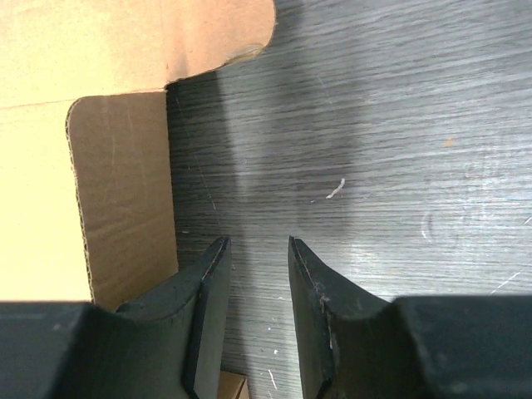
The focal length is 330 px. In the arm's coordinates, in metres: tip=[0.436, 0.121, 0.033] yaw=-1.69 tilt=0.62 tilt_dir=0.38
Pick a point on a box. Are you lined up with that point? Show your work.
Box: at (87, 66)
Going straight down, the gripper lands at: (268, 227)
Gap right in the image ≈ -0.075 m
Gap up in the image ≈ 0.076 m
Image right, in the arm's axes = (cos(yaw), sin(yaw)) = (cos(-1.69), sin(-1.69)) = (-0.119, -0.993)
Image up, in the arm's axes = (-sin(yaw), cos(yaw)) = (0.993, -0.119)
Move = gap right × image right + gap up × image up = -0.075 × (-0.119, -0.993) + 0.076 × (0.993, -0.119) = (0.084, 0.065) m
New position = tip + move = (0.436, 0.121) + (0.084, 0.065) = (0.520, 0.186) m
Distance to move = √(0.084² + 0.065²) = 0.106 m
Lined up (within 0.02 m)? 0.106 ≥ 0.02, so no
